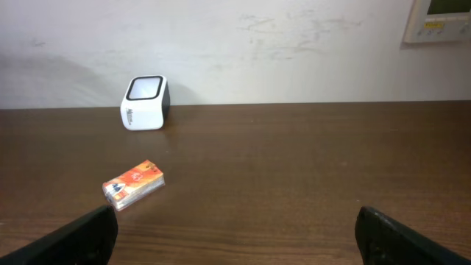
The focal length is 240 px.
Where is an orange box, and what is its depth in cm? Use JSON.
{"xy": [141, 180], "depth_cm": 34.2}
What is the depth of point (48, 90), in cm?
65.8
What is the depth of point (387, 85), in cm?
58.5
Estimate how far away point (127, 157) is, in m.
0.44
